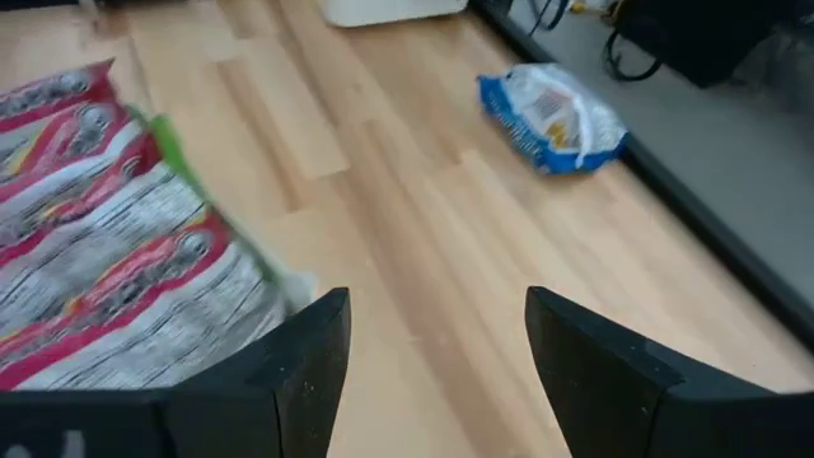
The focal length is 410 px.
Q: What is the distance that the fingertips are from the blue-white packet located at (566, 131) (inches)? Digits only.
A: 12.3
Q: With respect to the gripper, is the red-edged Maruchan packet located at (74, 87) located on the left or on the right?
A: left
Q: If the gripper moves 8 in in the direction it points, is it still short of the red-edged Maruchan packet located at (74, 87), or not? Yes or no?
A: no
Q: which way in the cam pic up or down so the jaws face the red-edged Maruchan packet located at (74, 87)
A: up
